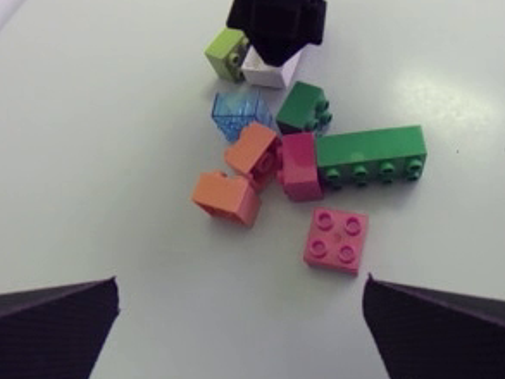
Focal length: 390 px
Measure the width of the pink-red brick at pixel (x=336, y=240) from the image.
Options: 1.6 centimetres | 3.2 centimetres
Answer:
3.2 centimetres
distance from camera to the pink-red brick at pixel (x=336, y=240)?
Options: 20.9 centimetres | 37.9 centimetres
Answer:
20.9 centimetres
